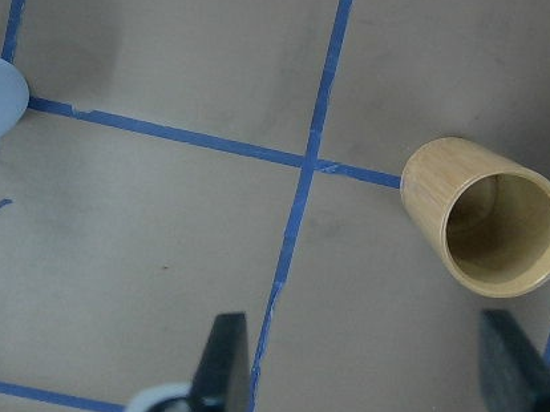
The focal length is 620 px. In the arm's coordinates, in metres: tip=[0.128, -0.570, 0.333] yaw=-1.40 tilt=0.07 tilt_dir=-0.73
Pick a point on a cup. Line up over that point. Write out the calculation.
Cup: pixel (492, 218)
Going straight down, the gripper lands at: (312, 169)
Error right in the picture ≈ 0.137 m
Error up in the picture ≈ -0.039 m
Picture right, in the arm's axes = (cos(yaw), sin(yaw)) = (cos(-1.40), sin(-1.40)) = (0.170, -0.985)
Picture up, in the arm's axes = (-sin(yaw), cos(yaw)) = (0.985, 0.170)
Move = error right × picture right + error up × picture up = 0.137 × (0.170, -0.985) + (-0.039) × (0.985, 0.170) = (-0.015, -0.142) m
Goal = tip + move = (0.128, -0.570) + (-0.015, -0.142) = (0.113, -0.712) m
Distance to move = √((-0.015)² + (-0.142)²) = 0.143 m
Lined up already (within 0.02 m)? 0.143 ≥ 0.02, so no
